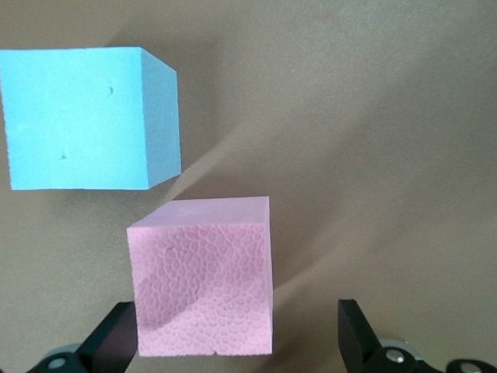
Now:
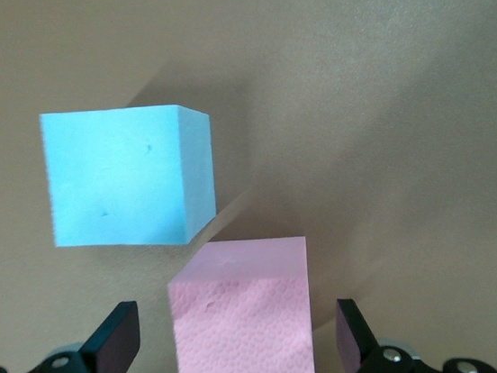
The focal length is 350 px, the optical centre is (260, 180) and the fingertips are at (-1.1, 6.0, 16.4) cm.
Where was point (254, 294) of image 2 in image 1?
[213, 238]
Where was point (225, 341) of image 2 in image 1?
[184, 286]
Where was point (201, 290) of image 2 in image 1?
[160, 235]
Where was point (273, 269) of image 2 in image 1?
[233, 218]
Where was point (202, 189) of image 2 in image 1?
[166, 142]
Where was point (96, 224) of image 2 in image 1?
[54, 168]
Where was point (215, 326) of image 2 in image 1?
[174, 270]
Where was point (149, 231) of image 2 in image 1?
[108, 176]
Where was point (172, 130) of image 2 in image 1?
[135, 73]
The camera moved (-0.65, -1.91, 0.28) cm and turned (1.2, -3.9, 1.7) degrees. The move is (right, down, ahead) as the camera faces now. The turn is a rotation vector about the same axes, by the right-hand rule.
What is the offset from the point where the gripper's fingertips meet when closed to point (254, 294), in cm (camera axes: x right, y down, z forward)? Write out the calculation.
Match in image 1: (213, 238)
Lens distortion: small
Without the rotation = (213, 238) rotated by (-1.2, 3.9, -1.7) degrees = (239, 246)
Parallax in y = 246 − 294 = -48 px
Pixels from centre = 246 − 180 = 66 px
Depth = (focal length × move down − pixels from centre × move ahead) ÷ parallax = (350 × (-1.91) − 66 × 0.28) ÷ (-48) = (-668.5 − 18.48) ÷ (-48) = -686.98 ÷ (-48) = 14.3 cm
Right of the camera = (x − centre x) × depth ÷ focal length = (254 − 260) × 14.3 ÷ 350 = -0.2 cm
Down from the camera = (y − centre y) × depth ÷ focal length = (294 − 180) × 14.3 ÷ 350 = 4.7 cm
From the fingertips = (right, down, depth) − fingertips = (-0.2, 4.7, 14.3) − (-1.1, 6.0, 16.4) = (0.9, -1.3, -2.1) cm
Between the fingers? maybe
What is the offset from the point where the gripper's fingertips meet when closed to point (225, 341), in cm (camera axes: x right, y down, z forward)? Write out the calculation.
Match in image 1: (184, 286)
Lens distortion: small
Without the rotation = (184, 286) rotated by (-1.2, 3.9, -1.7) degrees = (211, 295)
Parallax in y = 295 − 341 = -46 px
Pixels from centre = 295 − 180 = 115 px
Depth = (focal length × move down − pixels from centre × move ahead) ÷ parallax = (350 × (-1.91) − 115 × 0.28) ÷ (-46) = (-668.5 − 32.2) ÷ (-46) = -700.7 ÷ (-46) = 15.2 cm
Right of the camera = (x − centre x) × depth ÷ focal length = (225 − 260) × 15.2 ÷ 350 = -1.5 cm
Down from the camera = (y − centre y) × depth ÷ focal length = (341 − 180) × 15.2 ÷ 350 = 7.0 cm
From the fingertips = (right, down, depth) − fingertips = (-1.5, 7.0, 15.2) − (-1.1, 6.0, 16.4) = (-0.4, 1.0, -1.2) cm
Between the fingers? yes
